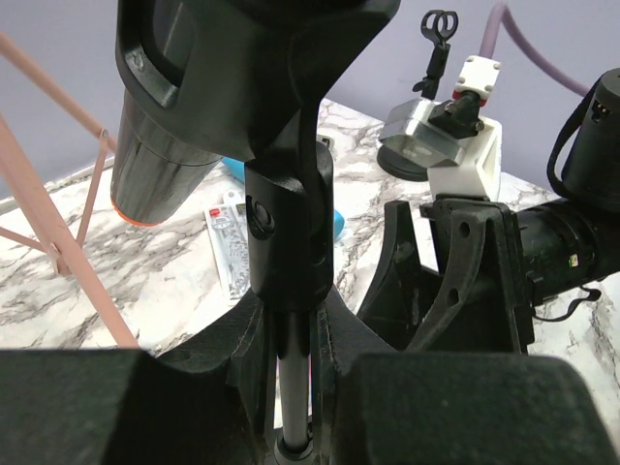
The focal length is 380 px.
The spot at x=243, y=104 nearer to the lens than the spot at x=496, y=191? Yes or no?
Yes
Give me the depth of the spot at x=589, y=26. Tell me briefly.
Depth: 51.7 cm.
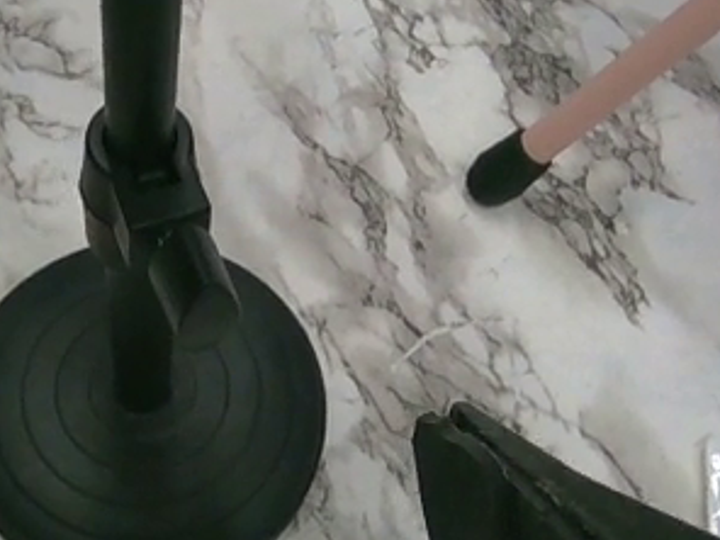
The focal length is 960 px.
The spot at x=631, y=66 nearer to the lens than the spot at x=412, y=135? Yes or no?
Yes
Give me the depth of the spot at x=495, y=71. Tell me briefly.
Depth: 38.2 cm.
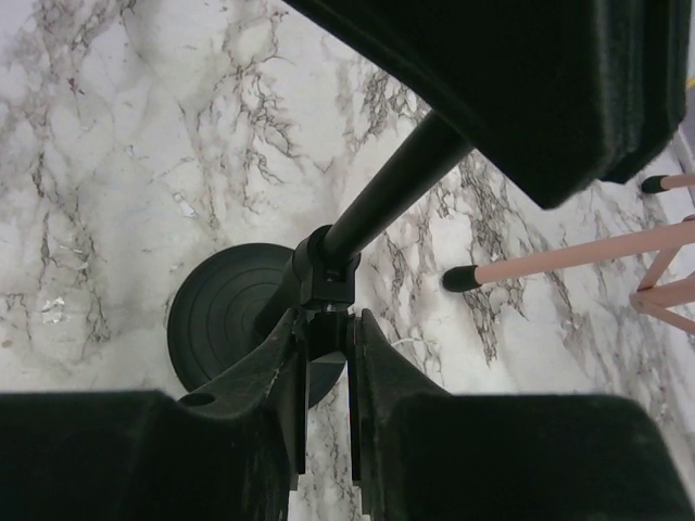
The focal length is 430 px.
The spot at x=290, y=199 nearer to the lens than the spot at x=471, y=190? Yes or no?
Yes
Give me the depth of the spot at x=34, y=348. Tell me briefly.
Depth: 22.6 cm.
